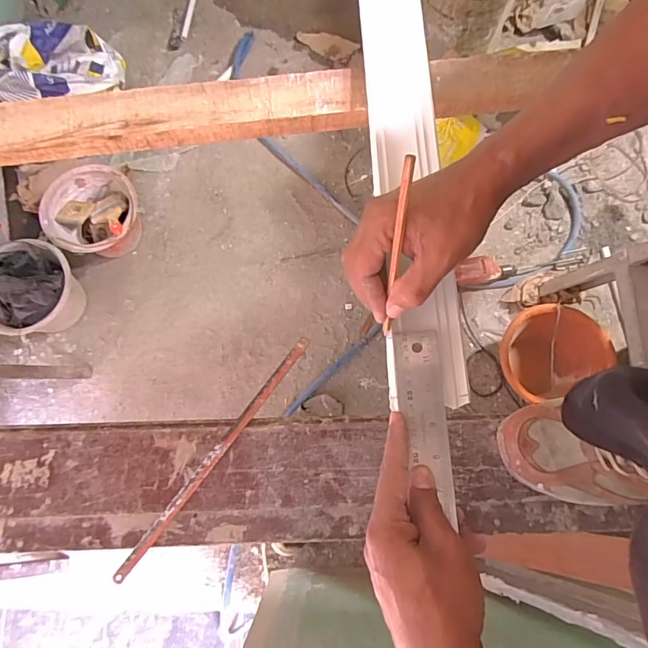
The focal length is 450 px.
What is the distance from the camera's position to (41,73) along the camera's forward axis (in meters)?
1.202

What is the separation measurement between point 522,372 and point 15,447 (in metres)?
1.157

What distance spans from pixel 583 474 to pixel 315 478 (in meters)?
0.265

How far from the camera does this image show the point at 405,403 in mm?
373

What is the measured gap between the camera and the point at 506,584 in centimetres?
85.7

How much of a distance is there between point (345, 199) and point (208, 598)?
1.171m

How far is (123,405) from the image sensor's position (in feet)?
4.007

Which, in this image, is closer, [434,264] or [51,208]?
[434,264]

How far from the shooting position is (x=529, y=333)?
121.3 cm

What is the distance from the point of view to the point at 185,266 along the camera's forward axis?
1.307 metres

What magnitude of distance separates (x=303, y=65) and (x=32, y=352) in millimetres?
1255

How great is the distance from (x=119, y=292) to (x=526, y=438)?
1.170 m

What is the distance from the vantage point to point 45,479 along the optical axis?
0.467 m

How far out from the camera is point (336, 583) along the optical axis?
95.6 centimetres

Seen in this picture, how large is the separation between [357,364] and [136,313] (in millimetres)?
646

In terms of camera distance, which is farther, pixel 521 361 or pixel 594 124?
pixel 521 361

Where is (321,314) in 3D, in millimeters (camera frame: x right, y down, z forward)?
(-7, -26, 1278)

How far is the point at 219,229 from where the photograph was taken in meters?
1.345

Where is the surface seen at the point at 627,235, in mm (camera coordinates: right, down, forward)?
(893, -260, 1316)

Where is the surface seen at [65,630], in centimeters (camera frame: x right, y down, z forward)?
(-69.7, 82.6, 120.5)

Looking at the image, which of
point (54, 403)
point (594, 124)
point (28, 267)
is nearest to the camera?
point (594, 124)

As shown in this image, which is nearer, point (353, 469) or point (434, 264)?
point (434, 264)

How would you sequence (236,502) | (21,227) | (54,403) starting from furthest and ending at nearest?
(21,227) → (54,403) → (236,502)
